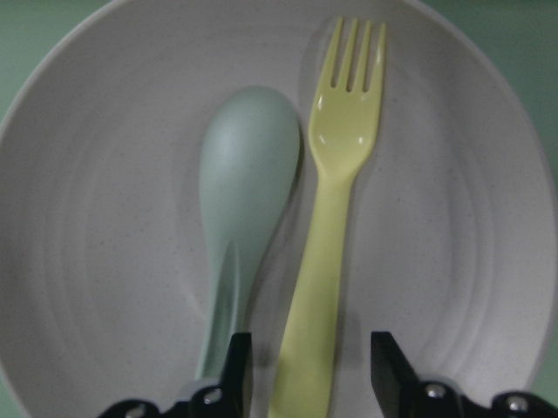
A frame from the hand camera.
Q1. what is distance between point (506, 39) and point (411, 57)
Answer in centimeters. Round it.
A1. It's about 4 cm.

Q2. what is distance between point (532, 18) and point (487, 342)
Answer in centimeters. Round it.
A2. It's about 13 cm.

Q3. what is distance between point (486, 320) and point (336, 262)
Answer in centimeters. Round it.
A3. It's about 6 cm.

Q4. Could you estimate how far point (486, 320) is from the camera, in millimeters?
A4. About 150 mm.

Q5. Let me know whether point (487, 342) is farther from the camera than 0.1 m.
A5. yes

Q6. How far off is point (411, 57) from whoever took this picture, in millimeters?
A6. 146 mm.

